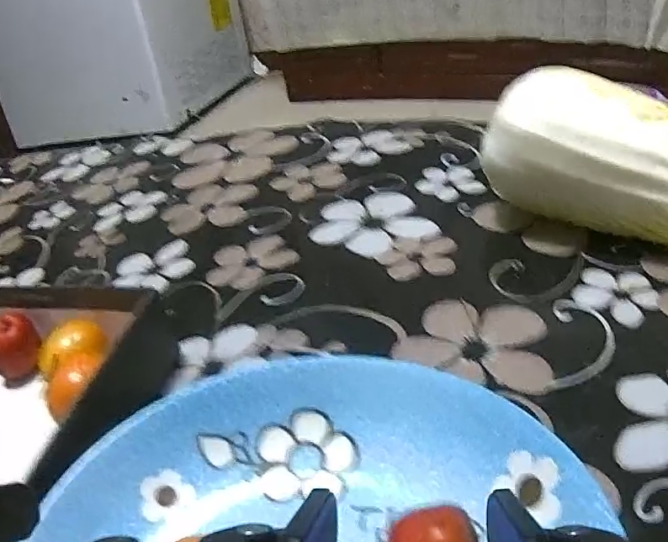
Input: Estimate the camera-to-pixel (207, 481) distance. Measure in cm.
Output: Around 23.0 centimeters
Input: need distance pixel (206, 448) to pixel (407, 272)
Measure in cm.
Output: Around 15.1 centimeters
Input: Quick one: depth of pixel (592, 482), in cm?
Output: Around 16.8 centimeters
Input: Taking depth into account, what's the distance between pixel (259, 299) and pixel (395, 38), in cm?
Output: Around 154.9 centimeters
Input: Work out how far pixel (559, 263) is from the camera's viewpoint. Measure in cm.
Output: Around 32.0 centimeters
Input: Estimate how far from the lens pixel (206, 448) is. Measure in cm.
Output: Around 23.5 centimeters
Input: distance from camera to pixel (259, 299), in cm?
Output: Around 33.9 centimeters
